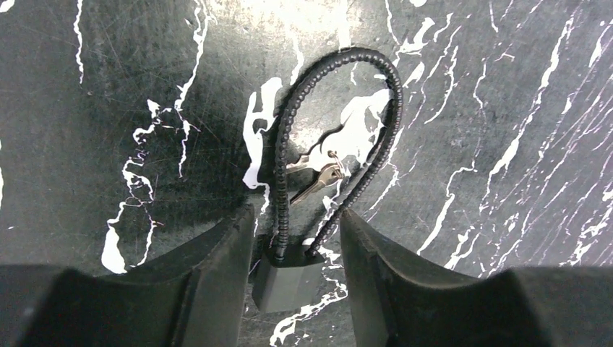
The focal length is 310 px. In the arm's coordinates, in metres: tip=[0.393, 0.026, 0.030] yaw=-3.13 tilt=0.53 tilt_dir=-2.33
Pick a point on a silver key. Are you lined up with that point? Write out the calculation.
Silver key: pixel (330, 173)
Spot straight below the gripper: (290, 205)
Offset right in the image: about 0.024 m
Offset up in the image: about 0.011 m
Image right, in the arm's axes = (cos(yaw), sin(yaw)) = (cos(-3.13), sin(-3.13)) = (-1.000, -0.012)
Image up, in the arm's axes = (-sin(yaw), cos(yaw)) = (0.012, -1.000)
Move = offset right * image right + offset up * image up = 0.024 * (-1.000, -0.012) + 0.011 * (0.012, -1.000) = (-0.024, -0.011) m
Goal = tip + move = (0.393, 0.026) + (-0.024, -0.011) = (0.369, 0.015) m
Distance to move = sqrt((-0.024)^2 + (-0.011)^2) = 0.026 m
Lined up (within 0.02 m)? 0.026 >= 0.02, so no
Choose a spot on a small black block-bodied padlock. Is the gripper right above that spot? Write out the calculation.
Small black block-bodied padlock: pixel (288, 278)
Spot straight below the gripper: (290, 205)
Offset right in the image: about -0.006 m
Offset up in the image: about -0.037 m
Image right, in the arm's axes = (cos(yaw), sin(yaw)) = (cos(-3.13), sin(-3.13)) = (-1.000, -0.012)
Image up, in the arm's axes = (-sin(yaw), cos(yaw)) = (0.012, -1.000)
Move = offset right * image right + offset up * image up = -0.006 * (-1.000, -0.012) + (-0.037) * (0.012, -1.000) = (0.006, 0.037) m
Goal = tip + move = (0.393, 0.026) + (0.006, 0.037) = (0.399, 0.063) m
Distance to move = sqrt(0.006^2 + 0.037^2) = 0.037 m
Lined up (within 0.02 m)? 0.037 >= 0.02, so no
